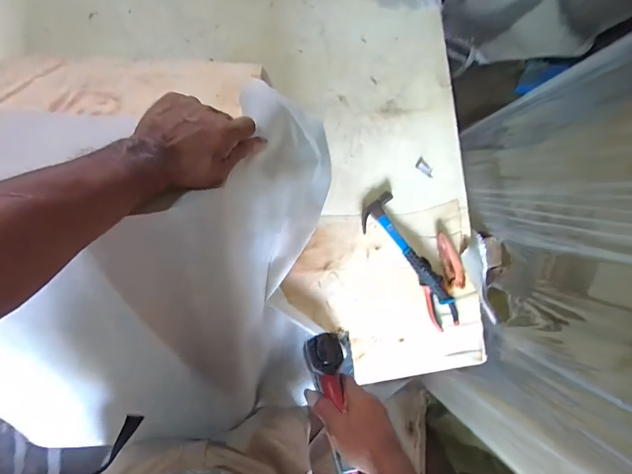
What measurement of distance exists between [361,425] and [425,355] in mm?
402

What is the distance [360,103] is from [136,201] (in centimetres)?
61.3

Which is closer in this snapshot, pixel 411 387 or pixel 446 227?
pixel 446 227

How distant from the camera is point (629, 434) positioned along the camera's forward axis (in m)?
0.48

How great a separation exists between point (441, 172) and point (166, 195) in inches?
24.54

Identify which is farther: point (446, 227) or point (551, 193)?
point (446, 227)

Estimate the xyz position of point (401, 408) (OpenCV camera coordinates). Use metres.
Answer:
(0.310, 0.617, 1.244)

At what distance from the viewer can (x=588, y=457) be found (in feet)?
1.82

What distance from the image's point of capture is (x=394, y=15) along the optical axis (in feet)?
2.60

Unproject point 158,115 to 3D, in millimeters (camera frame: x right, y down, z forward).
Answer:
(-158, -121, 344)

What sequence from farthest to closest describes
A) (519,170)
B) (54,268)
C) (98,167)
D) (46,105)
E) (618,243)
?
(519,170) → (618,243) → (46,105) → (98,167) → (54,268)

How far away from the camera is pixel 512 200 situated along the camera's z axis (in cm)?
74.7

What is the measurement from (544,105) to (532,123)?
1.43 inches

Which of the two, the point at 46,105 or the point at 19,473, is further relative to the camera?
the point at 19,473

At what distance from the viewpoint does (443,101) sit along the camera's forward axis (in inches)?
30.56

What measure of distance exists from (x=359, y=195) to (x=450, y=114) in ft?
0.91

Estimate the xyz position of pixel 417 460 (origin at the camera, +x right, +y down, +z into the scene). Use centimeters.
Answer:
(36.1, 79.3, 122.8)

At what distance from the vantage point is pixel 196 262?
1.350 ft

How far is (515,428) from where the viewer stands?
0.73m

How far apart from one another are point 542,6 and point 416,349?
3.493 feet

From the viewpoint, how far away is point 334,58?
78.1cm

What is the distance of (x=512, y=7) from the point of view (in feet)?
3.58

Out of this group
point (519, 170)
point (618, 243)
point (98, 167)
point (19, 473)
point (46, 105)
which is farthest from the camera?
point (19, 473)
